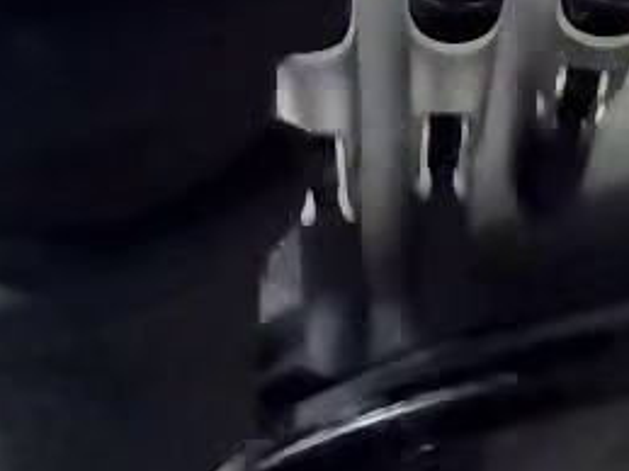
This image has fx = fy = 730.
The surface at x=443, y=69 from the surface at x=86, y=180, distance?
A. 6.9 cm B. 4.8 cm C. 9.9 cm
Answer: A.
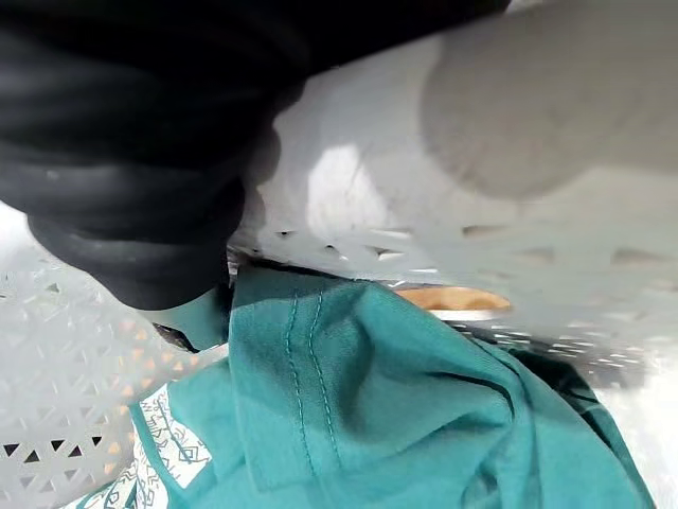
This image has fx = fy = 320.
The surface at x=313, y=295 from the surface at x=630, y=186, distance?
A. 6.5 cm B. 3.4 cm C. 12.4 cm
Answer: A.
